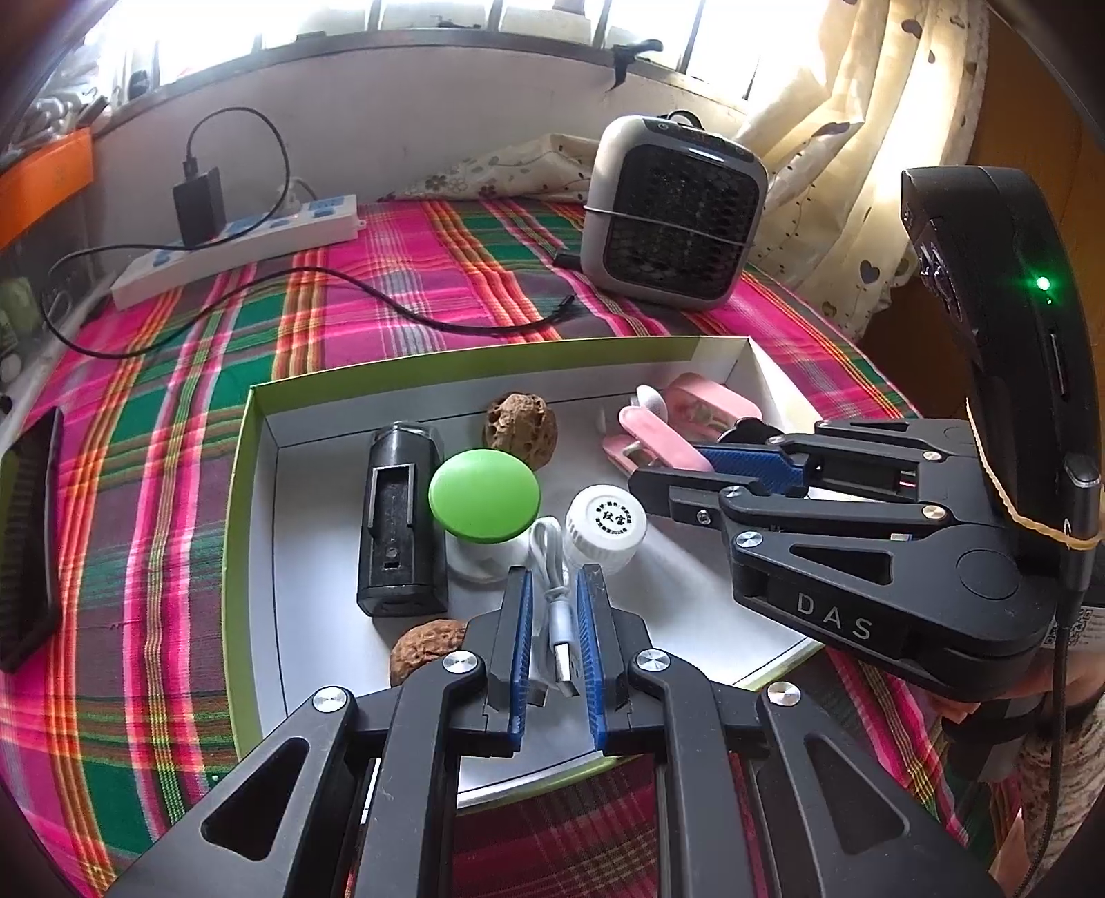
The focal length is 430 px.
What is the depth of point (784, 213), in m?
0.573
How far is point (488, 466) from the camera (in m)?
0.128
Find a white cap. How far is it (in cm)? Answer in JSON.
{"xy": [606, 529], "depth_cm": 13.6}
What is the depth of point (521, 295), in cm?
26.2
